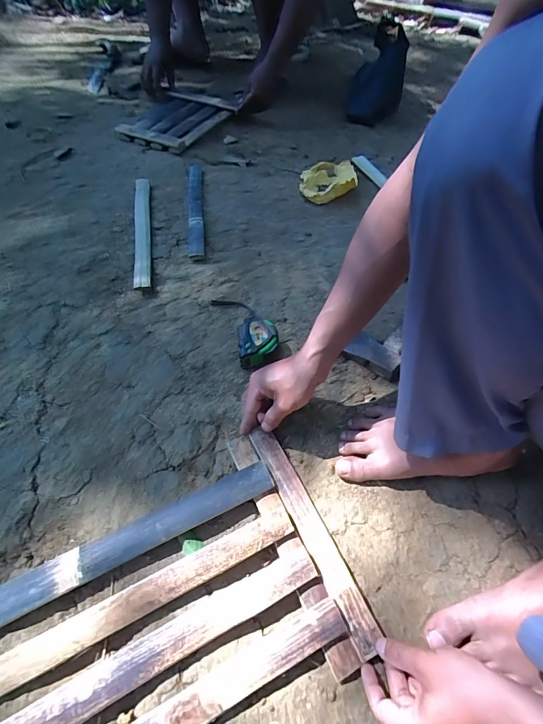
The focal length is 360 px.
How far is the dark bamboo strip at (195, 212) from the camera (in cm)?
79.2
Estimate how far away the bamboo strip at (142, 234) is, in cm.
74.1
